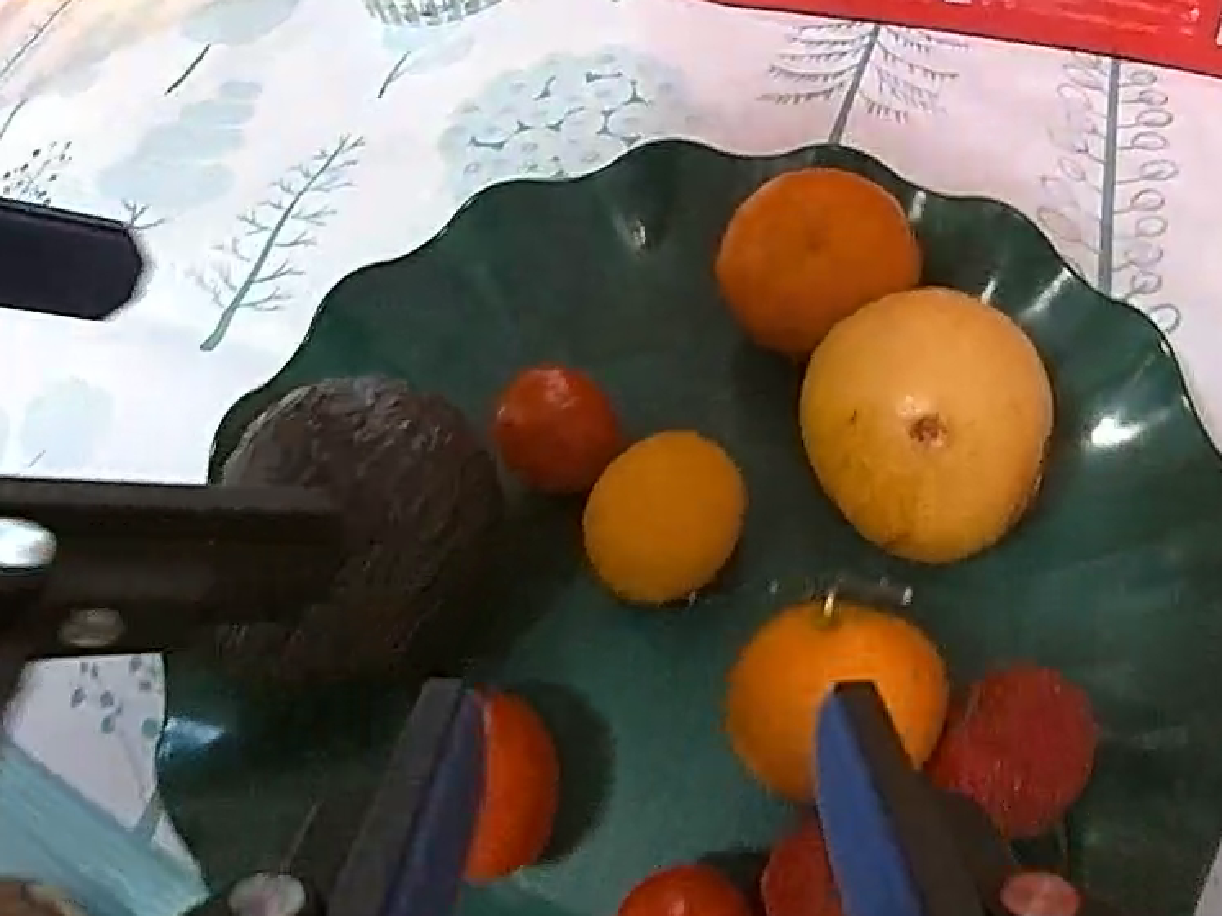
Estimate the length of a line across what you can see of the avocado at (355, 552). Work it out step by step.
Physical size ≈ 6.1 cm
Opposite edges: (352, 681), (361, 377)
Size in pixels = √((361 − 352)² + (681 − 377)²) = 304 px
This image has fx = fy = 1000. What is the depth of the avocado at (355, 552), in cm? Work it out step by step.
Distance from the camera = focal length × physical size / size in pixels = 1000 × 6.1 / 304 = 20.1 cm
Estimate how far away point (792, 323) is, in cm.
22.2
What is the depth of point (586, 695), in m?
0.210
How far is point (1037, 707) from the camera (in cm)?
16.8
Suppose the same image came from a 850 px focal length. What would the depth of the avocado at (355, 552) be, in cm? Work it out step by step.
Distance from the camera = focal length × physical size / size in pixels = 850 × 6.1 / 304 = 17.1 cm
